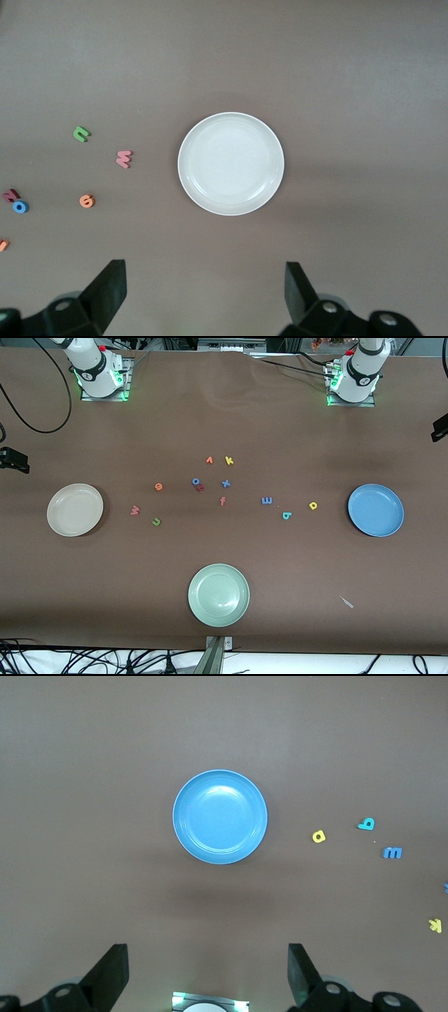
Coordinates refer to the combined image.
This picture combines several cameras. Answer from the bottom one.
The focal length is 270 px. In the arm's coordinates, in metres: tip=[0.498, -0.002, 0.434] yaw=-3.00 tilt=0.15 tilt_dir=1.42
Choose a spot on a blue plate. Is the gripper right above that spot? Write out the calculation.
Blue plate: pixel (220, 816)
Spot straight below the gripper: (230, 829)
Gap right in the picture: about -0.022 m
Gap up in the picture: about 0.026 m
Picture right, in the arm's axes = (cos(yaw), sin(yaw)) = (cos(-3.00), sin(-3.00)) = (-0.990, -0.141)
Picture up, in the arm's axes = (-sin(yaw), cos(yaw)) = (0.141, -0.990)
Move = gap right * picture right + gap up * picture up = -0.022 * (-0.990, -0.141) + 0.026 * (0.141, -0.990) = (0.025, -0.023) m
Goal = tip + move = (0.498, -0.002) + (0.025, -0.023) = (0.523, -0.025) m
Length of the move = sqrt(0.025^2 + (-0.023)^2) = 0.034 m
Lined up (within 0.02 m)? 0.034 >= 0.02, so no
